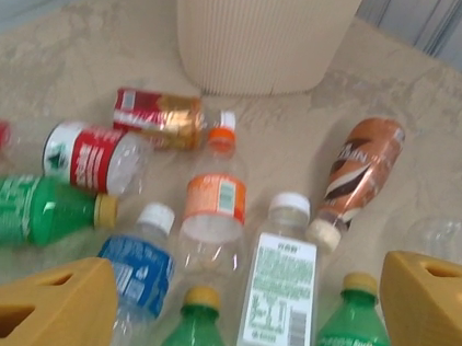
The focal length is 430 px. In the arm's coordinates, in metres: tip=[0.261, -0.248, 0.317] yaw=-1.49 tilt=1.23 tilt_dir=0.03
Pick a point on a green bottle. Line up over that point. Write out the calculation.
Green bottle: at (18, 209)
Spot straight below the gripper: below the picture
Gap right in the picture ≈ -0.153 m
Gap up in the picture ≈ 0.146 m
Picture right, in the arm's axes = (cos(yaw), sin(yaw)) = (cos(-1.49), sin(-1.49)) = (0.081, -0.997)
Picture up, in the arm's axes = (-sin(yaw), cos(yaw)) = (0.997, 0.081)
Move = gap right × picture right + gap up × picture up = -0.153 × (0.081, -0.997) + 0.146 × (0.997, 0.081) = (0.133, 0.164) m
Goal = tip + move = (0.261, -0.248) + (0.133, 0.164) = (0.394, -0.084) m
Distance to move = √(0.133² + 0.164²) = 0.211 m
Lined up to begin with (within 0.02 m)? 0.211 ≥ 0.02, so no
